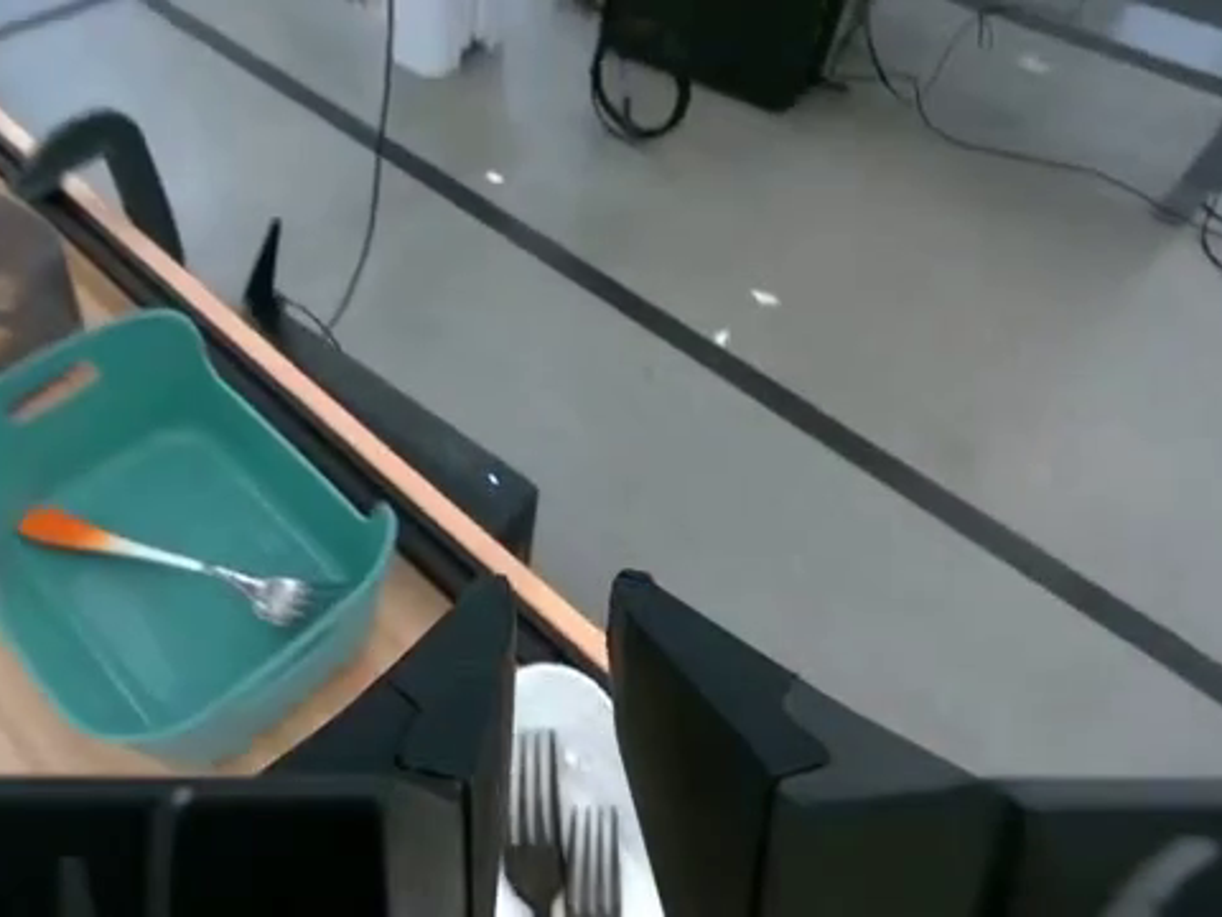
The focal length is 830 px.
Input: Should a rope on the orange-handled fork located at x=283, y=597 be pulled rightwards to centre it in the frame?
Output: Yes.
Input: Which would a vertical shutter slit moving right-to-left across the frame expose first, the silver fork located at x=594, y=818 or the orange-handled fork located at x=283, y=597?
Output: The silver fork.
